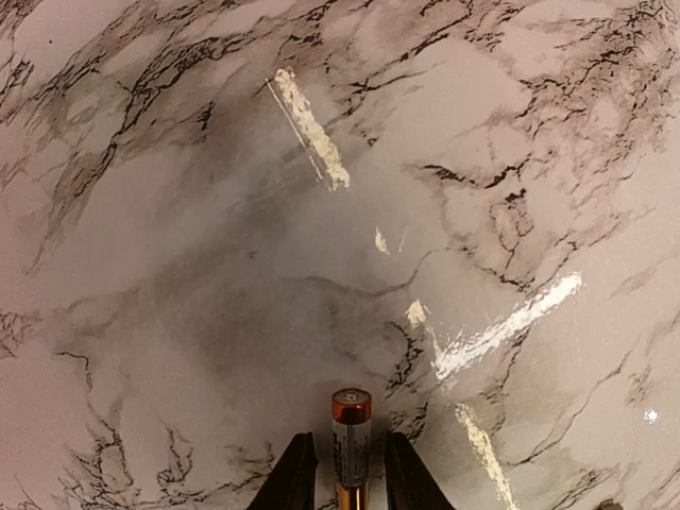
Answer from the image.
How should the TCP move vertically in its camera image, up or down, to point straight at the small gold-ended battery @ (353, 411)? Up
